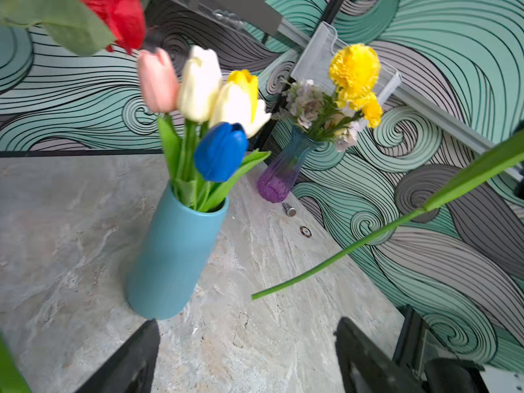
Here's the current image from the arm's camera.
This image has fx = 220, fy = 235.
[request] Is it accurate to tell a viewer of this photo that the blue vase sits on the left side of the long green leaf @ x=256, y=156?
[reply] yes
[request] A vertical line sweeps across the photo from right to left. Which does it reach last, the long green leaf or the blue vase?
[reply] the blue vase
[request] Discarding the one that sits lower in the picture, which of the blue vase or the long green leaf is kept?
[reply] the long green leaf
